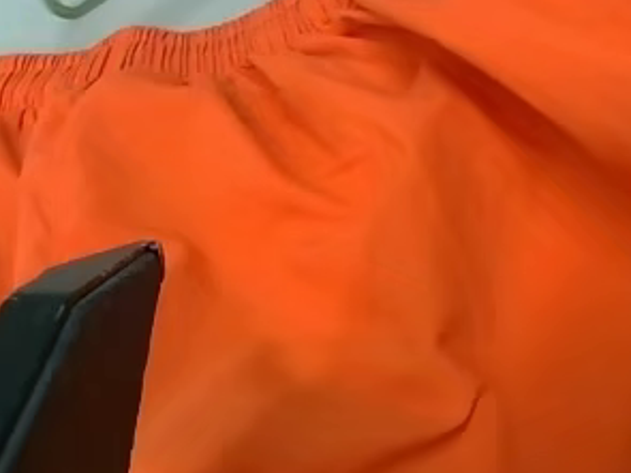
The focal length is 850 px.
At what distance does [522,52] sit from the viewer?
0.564ft

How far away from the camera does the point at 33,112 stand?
0.824ft

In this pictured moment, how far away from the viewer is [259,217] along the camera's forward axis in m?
0.183

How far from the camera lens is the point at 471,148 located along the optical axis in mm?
176

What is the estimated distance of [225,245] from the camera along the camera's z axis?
0.181m

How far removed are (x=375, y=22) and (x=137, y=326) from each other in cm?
12.7

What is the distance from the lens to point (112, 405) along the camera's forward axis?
8.6 cm

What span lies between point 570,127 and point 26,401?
124 mm

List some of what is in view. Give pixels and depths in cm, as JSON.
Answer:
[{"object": "orange shorts", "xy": [379, 356], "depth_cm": 16.3}]

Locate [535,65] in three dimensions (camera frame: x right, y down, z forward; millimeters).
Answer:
(45, -35, 170)

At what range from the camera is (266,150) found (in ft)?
0.637

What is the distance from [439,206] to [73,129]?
10.1cm

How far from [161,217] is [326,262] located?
41 mm

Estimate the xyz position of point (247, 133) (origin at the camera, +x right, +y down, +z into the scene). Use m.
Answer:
(-0.016, -0.024, 0.196)

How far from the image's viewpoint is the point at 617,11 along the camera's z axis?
168 millimetres
